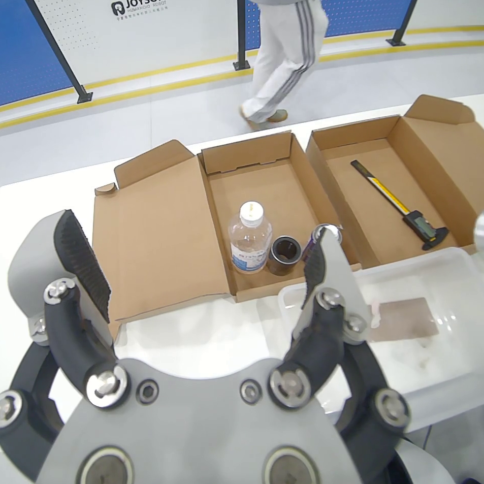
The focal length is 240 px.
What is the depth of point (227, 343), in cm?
41.2
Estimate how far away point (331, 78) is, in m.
2.004
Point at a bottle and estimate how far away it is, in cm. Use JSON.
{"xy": [251, 230], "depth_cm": 33.5}
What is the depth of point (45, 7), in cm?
163.8
